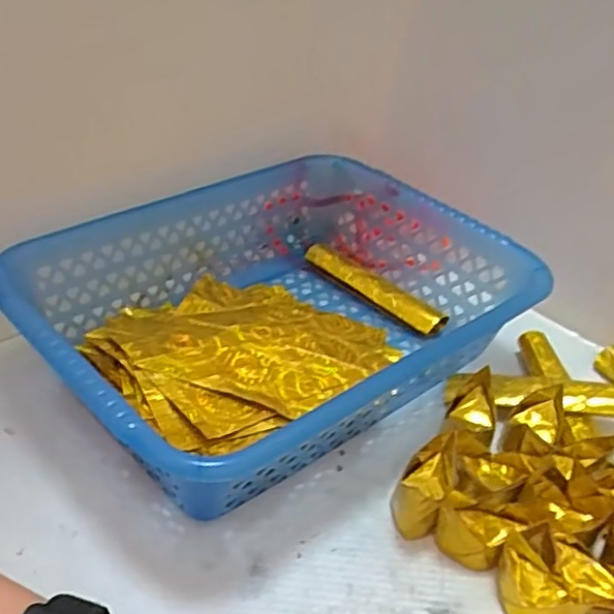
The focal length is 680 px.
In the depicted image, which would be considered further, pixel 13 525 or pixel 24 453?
pixel 24 453

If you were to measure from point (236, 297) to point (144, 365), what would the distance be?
0.398 feet

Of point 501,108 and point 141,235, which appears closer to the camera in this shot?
point 141,235

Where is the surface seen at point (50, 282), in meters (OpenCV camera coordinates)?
(-0.172, -0.016, 0.448)

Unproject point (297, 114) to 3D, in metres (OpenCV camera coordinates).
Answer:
(-0.009, -0.143, 0.531)

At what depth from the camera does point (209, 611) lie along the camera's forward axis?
336mm

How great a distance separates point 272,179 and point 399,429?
23.1cm

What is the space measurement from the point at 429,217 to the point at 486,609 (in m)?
0.299

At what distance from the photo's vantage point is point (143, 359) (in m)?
0.430

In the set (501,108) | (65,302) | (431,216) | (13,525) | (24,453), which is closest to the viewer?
(13,525)

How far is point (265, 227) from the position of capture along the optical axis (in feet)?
1.896

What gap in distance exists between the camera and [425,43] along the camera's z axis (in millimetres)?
640

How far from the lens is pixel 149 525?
0.373 metres

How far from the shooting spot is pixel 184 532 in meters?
0.374

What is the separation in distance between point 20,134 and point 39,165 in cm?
3.0

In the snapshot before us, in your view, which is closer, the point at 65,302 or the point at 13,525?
the point at 13,525

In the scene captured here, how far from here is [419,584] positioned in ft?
1.200

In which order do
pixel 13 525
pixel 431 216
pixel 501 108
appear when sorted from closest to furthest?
pixel 13 525 → pixel 431 216 → pixel 501 108

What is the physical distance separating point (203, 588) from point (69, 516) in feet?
0.290

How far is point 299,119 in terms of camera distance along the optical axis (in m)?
0.539

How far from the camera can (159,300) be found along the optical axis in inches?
20.46

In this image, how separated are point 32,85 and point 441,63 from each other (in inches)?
17.53

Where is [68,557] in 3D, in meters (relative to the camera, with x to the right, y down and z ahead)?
(-0.129, 0.136, 0.350)
